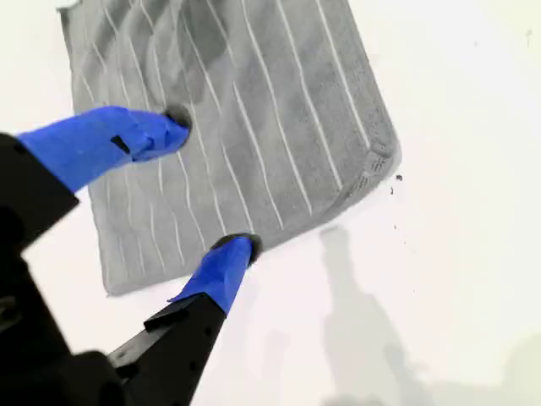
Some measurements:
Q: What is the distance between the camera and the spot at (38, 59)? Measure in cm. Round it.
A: Somewhere near 43 cm.
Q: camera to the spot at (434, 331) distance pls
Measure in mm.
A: Roughly 204 mm from the viewpoint.
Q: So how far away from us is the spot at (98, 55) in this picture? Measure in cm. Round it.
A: Its depth is about 37 cm.
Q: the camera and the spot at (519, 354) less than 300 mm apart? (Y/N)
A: Y
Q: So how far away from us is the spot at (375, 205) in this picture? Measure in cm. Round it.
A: Looks like 22 cm.
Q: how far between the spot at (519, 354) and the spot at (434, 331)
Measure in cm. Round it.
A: I get 4 cm.
